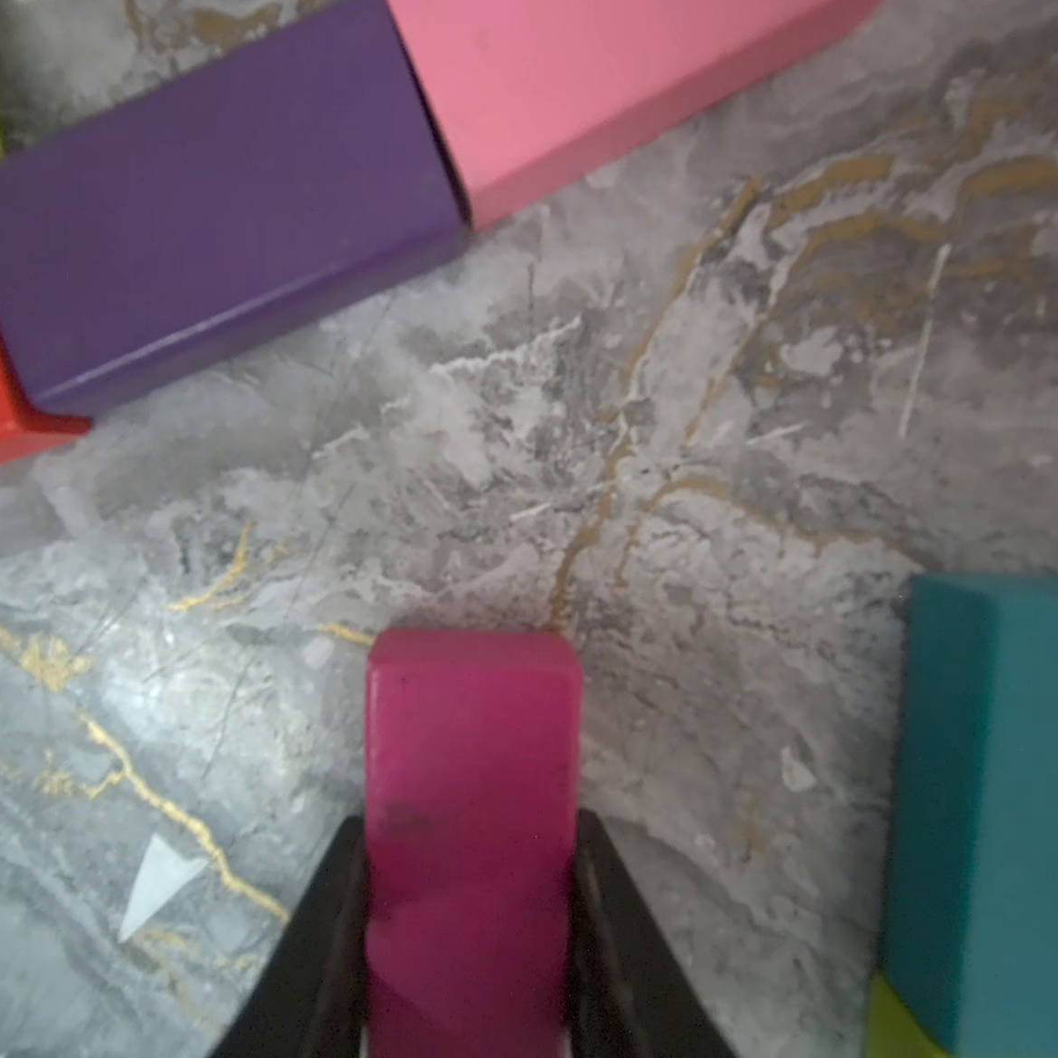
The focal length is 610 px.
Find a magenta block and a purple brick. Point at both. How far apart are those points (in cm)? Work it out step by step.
Magenta block: at (474, 700), depth ≈ 7.9 cm
Purple brick: at (249, 199), depth ≈ 7.6 cm
Gap in the image plane ≈ 6.5 cm
Depth gap = 7.9 - 7.6 = 0.3 cm
Straight-line distance = √(gap in the image plane² + depth gap²) = √(6.5² + 0.3²) = 6.5 cm
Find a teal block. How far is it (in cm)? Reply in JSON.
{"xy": [1056, 669], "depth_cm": 7.7}
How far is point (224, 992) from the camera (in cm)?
10.1
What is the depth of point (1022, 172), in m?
0.087
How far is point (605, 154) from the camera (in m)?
0.085
